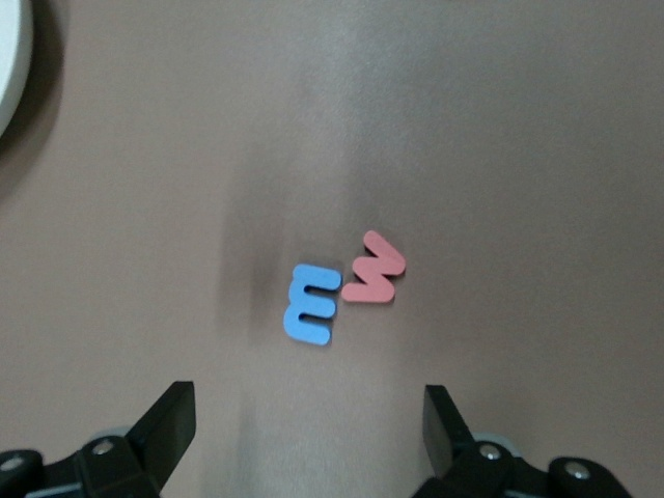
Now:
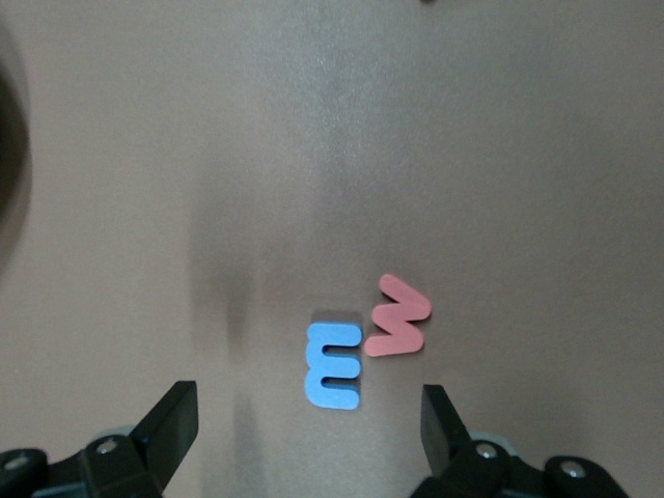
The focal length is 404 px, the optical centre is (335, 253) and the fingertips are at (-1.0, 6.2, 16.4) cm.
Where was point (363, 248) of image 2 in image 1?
[355, 206]
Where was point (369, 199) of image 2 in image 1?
[367, 163]
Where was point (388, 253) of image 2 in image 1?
[376, 213]
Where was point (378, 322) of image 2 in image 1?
[357, 271]
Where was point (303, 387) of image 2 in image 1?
[282, 319]
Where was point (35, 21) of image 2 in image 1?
out of view
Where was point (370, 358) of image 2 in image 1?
[346, 302]
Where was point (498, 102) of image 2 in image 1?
[495, 94]
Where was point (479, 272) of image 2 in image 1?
[453, 242]
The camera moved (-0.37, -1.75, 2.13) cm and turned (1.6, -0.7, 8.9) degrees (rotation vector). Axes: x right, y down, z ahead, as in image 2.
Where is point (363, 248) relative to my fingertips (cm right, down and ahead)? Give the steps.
Same point in image 1: (355, 206)
Lens distortion: small
Without the rotation = (355, 206) rotated by (-1.6, 0.7, -8.9) degrees = (353, 214)
Parallax in y = 214 - 248 = -34 px
Pixels from centre = 214 - 253 = -39 px
Depth = (focal length × move down - pixels from centre × move ahead) / parallax = (404 × (-1.75) - (-39) × 2.13) / (-34) = (-707 - (-83.07)) / (-34) = -623.93 / (-34) = 18.4 cm
Right of the camera = (x - centre x) × depth / focal length = (363 - 335) × 18.4 / 404 = 1.3 cm
Down from the camera = (y - centre y) × depth / focal length = (248 - 253) × 18.4 / 404 = -0.2 cm
Offset = (right, down, depth) - fingertips = (1.3, -0.2, 18.4) - (-1.0, 6.2, 16.4) = (2.3, -6.4, 2.0) cm
Would the fingertips close on that exact spot? no
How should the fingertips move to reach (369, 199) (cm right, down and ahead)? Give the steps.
Same point in image 1: (367, 163)
Lens distortion: small
Without the rotation = (367, 163) rotated by (-1.6, 0.7, -8.9) degrees = (358, 170)
Parallax in y = 170 - 199 = -29 px
Pixels from centre = 170 - 253 = -83 px
Depth = (focal length × move down - pixels from centre × move ahead) / parallax = (404 × (-1.75) - (-83) × 2.13) / (-29) = (-707 - (-176.79)) / (-29) = -530.21 / (-29) = 18.3 cm
Right of the camera = (x - centre x) × depth / focal length = (369 - 335) × 18.3 / 404 = 1.5 cm
Down from the camera = (y - centre y) × depth / focal length = (199 - 253) × 18.3 / 404 = -2.4 cm
Offset = (right, down, depth) - fingertips = (1.5, -2.4, 18.3) - (-1.0, 6.2, 16.4) = (2.5, -8.6, 1.9) cm
Would the fingertips close on that exact spot? no
